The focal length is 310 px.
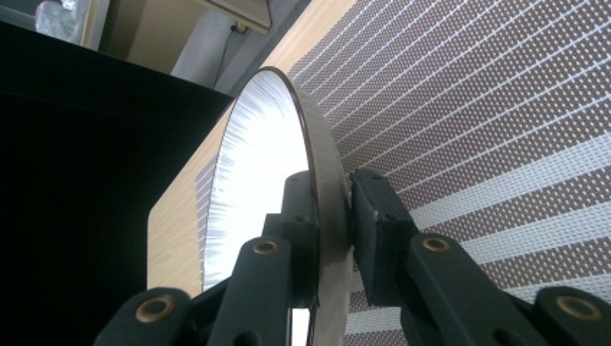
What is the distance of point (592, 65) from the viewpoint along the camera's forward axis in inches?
4.64

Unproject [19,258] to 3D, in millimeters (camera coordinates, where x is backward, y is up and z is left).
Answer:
(-1004, -278, 921)

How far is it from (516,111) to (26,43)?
147.7 cm

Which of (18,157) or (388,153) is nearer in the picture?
(388,153)

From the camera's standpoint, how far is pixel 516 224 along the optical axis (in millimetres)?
131

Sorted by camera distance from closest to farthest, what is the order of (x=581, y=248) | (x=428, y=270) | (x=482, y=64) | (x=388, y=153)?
(x=428, y=270), (x=581, y=248), (x=482, y=64), (x=388, y=153)

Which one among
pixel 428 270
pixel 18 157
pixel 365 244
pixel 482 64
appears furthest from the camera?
pixel 18 157

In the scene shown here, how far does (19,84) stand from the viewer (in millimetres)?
1122

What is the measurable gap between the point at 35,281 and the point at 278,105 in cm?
124.6

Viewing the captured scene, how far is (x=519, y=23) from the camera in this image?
139 mm

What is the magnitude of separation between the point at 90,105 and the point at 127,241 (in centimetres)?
55.2

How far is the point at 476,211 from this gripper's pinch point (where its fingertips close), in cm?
7.8

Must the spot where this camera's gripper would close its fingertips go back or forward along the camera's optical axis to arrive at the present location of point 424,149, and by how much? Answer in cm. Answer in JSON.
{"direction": "forward", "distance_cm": 5.5}

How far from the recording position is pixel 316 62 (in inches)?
9.75

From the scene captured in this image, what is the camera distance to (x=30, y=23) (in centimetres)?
215.2

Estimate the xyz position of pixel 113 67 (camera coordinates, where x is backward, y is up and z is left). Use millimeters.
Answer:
(-1201, 408, 741)

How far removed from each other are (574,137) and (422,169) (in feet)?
0.209

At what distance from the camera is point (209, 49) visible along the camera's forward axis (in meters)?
2.098

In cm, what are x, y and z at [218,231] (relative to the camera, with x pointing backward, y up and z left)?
(-23.3, -4.4, 6.5)

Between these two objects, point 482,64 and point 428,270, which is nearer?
point 428,270

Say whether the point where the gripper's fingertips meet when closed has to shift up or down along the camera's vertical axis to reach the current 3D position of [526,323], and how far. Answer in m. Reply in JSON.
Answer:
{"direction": "down", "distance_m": 0.017}

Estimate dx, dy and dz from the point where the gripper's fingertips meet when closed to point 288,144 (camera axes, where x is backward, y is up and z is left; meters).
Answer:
(-0.079, 0.024, 0.019)

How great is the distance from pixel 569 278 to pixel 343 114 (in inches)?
5.82

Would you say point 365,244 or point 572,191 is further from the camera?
point 572,191

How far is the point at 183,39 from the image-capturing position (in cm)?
151.4

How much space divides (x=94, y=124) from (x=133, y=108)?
0.523 feet

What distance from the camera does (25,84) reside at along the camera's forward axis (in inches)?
44.41
